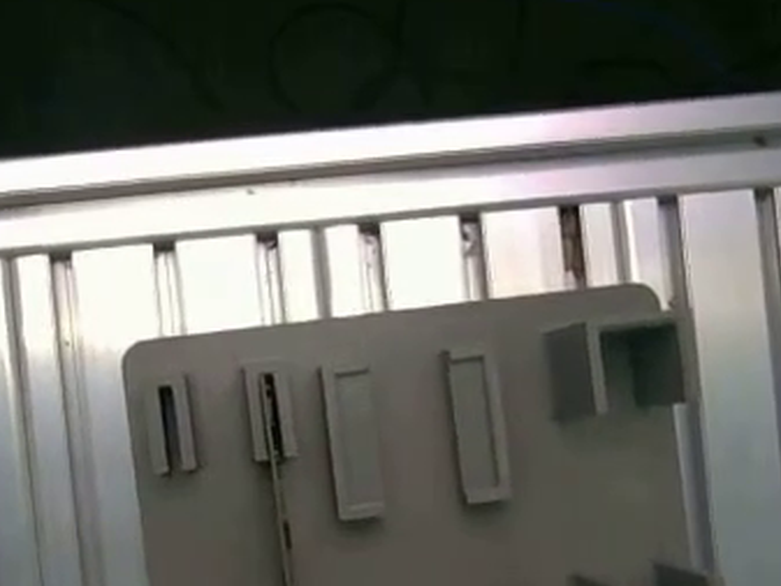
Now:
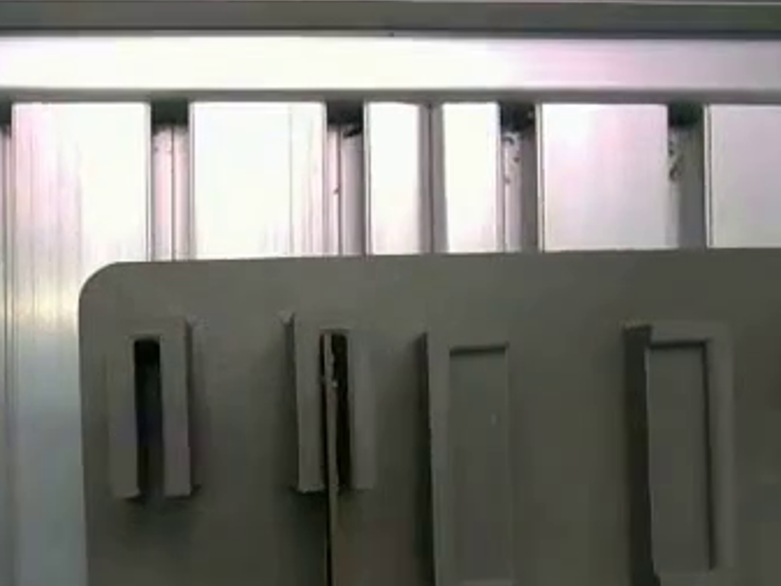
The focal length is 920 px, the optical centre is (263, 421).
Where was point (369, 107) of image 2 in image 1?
[280, 234]
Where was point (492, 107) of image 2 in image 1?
[353, 226]
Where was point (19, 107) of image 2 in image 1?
[75, 253]
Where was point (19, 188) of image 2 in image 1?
[79, 301]
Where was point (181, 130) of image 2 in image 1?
[172, 255]
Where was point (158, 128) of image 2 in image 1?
[159, 255]
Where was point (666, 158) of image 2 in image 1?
[461, 245]
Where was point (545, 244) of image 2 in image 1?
[391, 304]
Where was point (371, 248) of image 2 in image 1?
[289, 317]
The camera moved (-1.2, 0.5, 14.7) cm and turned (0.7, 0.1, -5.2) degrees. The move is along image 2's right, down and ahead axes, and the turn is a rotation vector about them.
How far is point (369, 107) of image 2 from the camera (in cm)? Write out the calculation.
In image 1: (280, 234)
Lens distortion: small
With the camera's turn undone = (280, 234) rotated by (-0.7, -0.1, 5.2) degrees = (295, 248)
Disparity in y = 248 − 107 = 141 px
Pixels from centre = 248 − 421 = -173 px
Depth = (focal length × move down − pixels from centre × move ahead) ÷ disparity = (920 × 0.5 − (-173) × 14.7) ÷ 141 = (460 − (-2543.1)) ÷ 141 = 3003.1 ÷ 141 = 21.3 cm
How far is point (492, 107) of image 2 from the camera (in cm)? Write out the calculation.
In image 1: (353, 226)
Lens distortion: small
With the camera's turn undone = (353, 226) rotated by (-0.7, -0.1, 5.2) degrees = (368, 247)
Disparity in y = 247 − 107 = 140 px
Pixels from centre = 247 − 421 = -174 px
Depth = (focal length × move down − pixels from centre × move ahead) ÷ disparity = (920 × 0.5 − (-174) × 14.7) ÷ 140 = (460 − (-2557.8)) ÷ 140 = 3017.8 ÷ 140 = 21.6 cm
